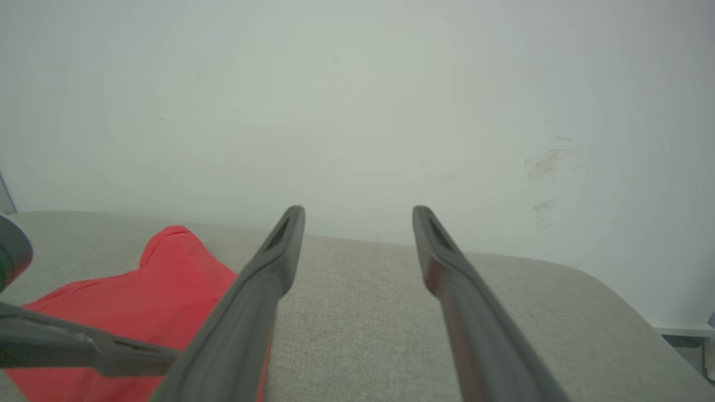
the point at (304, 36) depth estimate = 20 in
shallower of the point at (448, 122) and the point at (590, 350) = the point at (590, 350)
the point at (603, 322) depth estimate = 12 in
